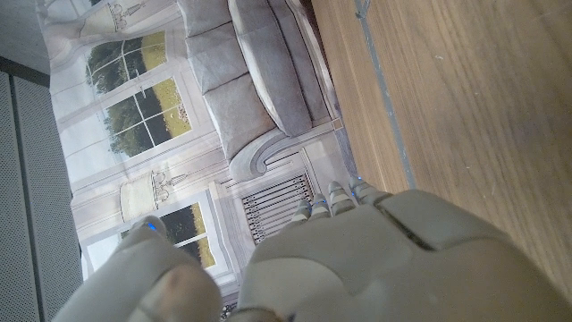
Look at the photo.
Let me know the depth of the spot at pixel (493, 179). 137 mm.
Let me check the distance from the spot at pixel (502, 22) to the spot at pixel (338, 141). 443 mm.
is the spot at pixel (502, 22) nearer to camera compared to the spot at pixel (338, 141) Yes.
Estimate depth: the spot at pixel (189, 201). 585 mm.
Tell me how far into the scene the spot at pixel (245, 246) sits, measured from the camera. 547 mm.
